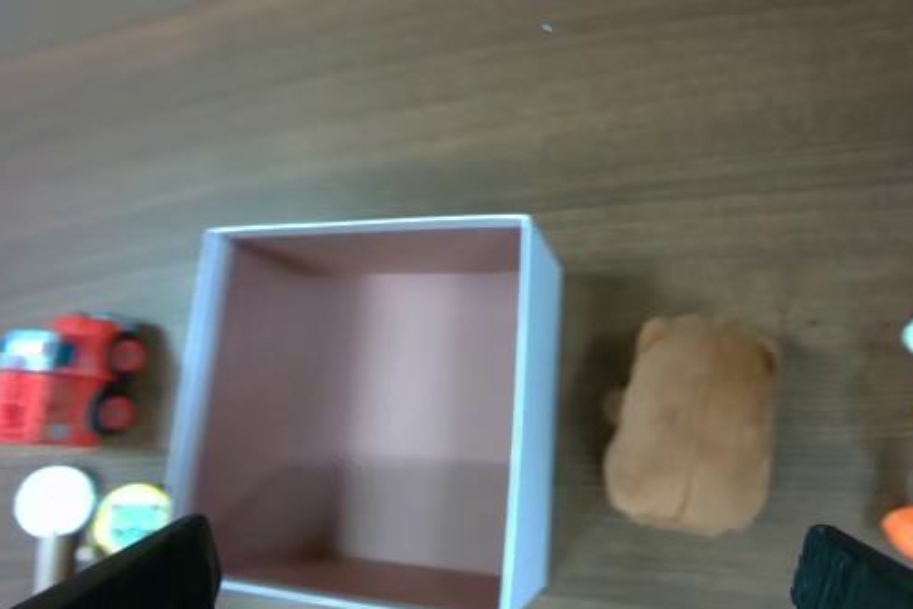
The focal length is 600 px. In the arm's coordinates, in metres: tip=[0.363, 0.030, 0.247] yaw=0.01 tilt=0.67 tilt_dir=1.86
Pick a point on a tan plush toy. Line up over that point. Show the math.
Tan plush toy: pixel (688, 461)
Going straight down, the gripper lands at: (609, 485)
Error right in the image ≈ 0.037 m
Error up in the image ≈ 0.012 m
Image right, in the arm's axes = (cos(yaw), sin(yaw)) = (cos(0.01), sin(0.01)) = (1.000, 0.010)
Image up, in the arm's axes = (-sin(yaw), cos(yaw)) = (-0.010, 1.000)
Move = error right * image right + error up * image up = 0.037 * (1.000, 0.010) + 0.012 * (-0.010, 1.000) = (0.037, 0.012) m
Goal = tip + move = (0.363, 0.030) + (0.037, 0.012) = (0.400, 0.042) m
Length of the move = sqrt(0.037^2 + 0.012^2) = 0.039 m
Already lined up (within 0.02 m)? 0.039 >= 0.02, so no
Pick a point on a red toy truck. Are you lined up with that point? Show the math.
Red toy truck: pixel (68, 365)
Going straight down, the gripper lands at: (609, 485)
Error right in the image ≈ -0.364 m
Error up in the image ≈ 0.071 m
Image right, in the arm's axes = (cos(yaw), sin(yaw)) = (cos(0.01), sin(0.01)) = (1.000, 0.010)
Image up, in the arm's axes = (-sin(yaw), cos(yaw)) = (-0.010, 1.000)
Move = error right * image right + error up * image up = -0.364 * (1.000, 0.010) + 0.071 * (-0.010, 1.000) = (-0.365, 0.067) m
Goal = tip + move = (0.363, 0.030) + (-0.365, 0.067) = (-0.002, 0.097) m
Length of the move = sqrt((-0.365)^2 + 0.067^2) = 0.371 m
Lined up (within 0.02 m)? 0.371 >= 0.02, so no
